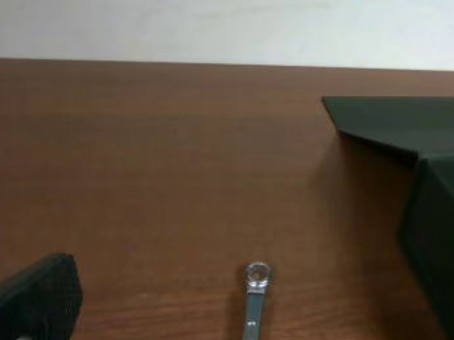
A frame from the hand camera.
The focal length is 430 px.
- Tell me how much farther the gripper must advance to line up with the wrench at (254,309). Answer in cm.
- 12.0 centimetres in the pointing direction.
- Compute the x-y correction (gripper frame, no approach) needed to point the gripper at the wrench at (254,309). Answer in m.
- Move the gripper 0.019 metres to the left and 0.153 metres down.
